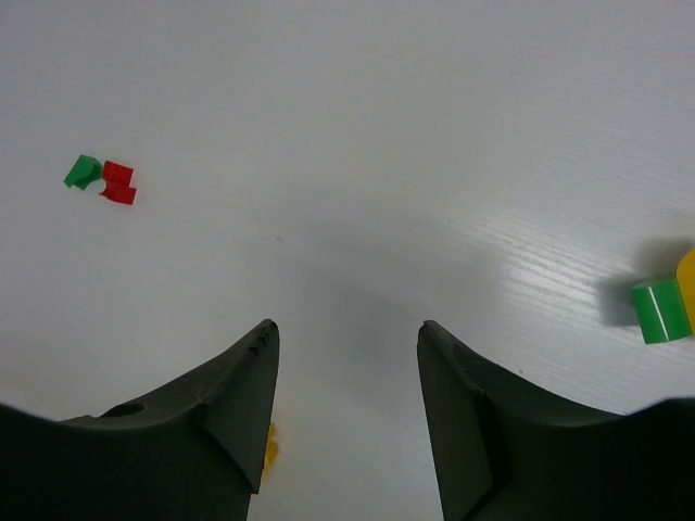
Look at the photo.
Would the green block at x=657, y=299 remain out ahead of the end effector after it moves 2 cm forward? yes
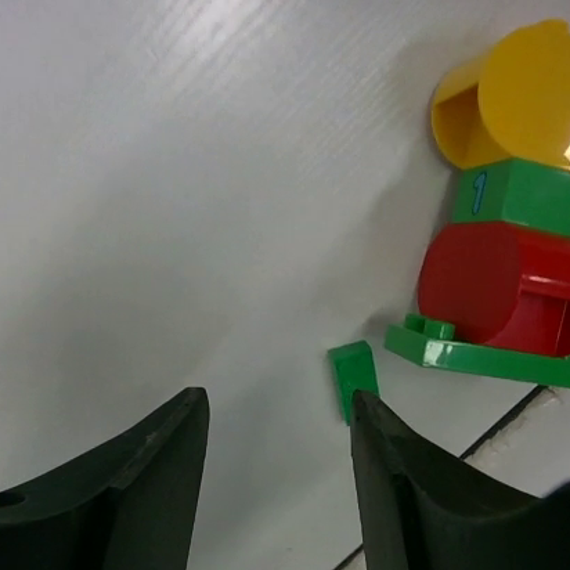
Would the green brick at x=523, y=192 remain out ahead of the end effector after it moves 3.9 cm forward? yes
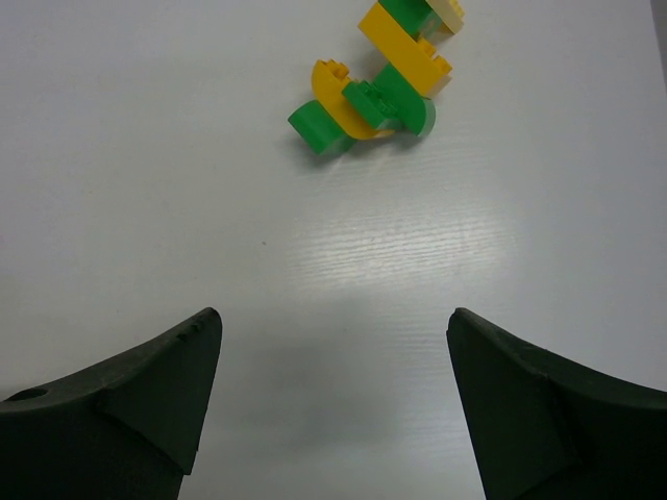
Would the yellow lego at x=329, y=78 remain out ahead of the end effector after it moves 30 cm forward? no
